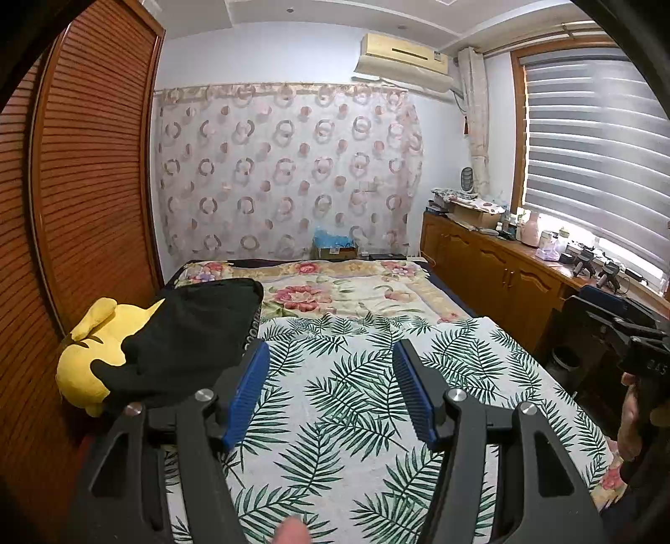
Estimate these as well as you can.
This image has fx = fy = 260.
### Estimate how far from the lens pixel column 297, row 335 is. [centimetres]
82.8 centimetres.

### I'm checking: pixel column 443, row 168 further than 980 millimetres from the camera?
Yes.

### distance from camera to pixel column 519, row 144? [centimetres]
140.9 centimetres.

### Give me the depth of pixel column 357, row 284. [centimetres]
132.6 centimetres.

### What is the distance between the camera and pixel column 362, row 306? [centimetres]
111.9 centimetres.

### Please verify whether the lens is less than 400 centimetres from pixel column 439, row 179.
Yes.

